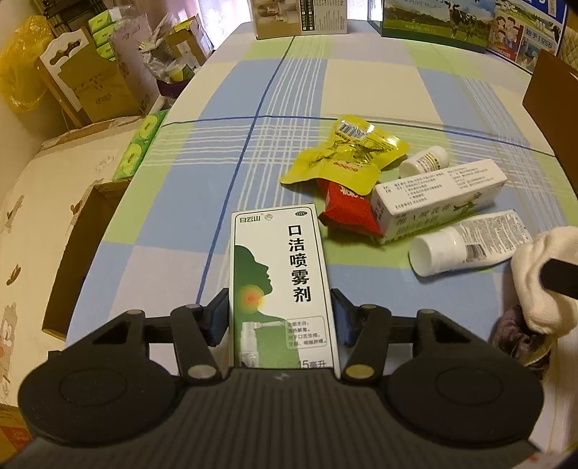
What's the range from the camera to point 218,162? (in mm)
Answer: Roughly 248 millimeters.
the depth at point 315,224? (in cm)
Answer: Roughly 15.7 centimeters.
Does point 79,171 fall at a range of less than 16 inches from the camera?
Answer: No.
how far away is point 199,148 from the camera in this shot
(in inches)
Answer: Roughly 10.4 inches.
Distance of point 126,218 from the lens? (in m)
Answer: Roughly 0.223 meters.
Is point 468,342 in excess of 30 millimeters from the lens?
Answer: Yes.
